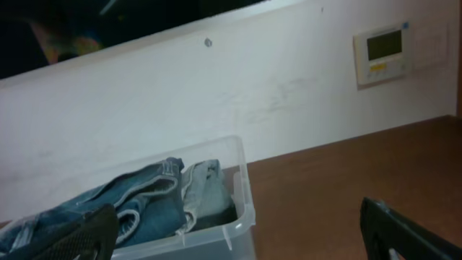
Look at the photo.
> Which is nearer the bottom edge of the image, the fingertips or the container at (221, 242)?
the container at (221, 242)
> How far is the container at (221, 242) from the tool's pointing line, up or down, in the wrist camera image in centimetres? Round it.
down by 13 centimeters
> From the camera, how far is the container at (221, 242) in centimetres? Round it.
~24 centimeters
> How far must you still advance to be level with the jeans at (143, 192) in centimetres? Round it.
~16 centimeters
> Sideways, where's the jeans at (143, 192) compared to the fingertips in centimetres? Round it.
left by 11 centimeters
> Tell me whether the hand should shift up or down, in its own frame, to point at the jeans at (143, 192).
down
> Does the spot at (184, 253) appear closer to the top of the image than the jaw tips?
no
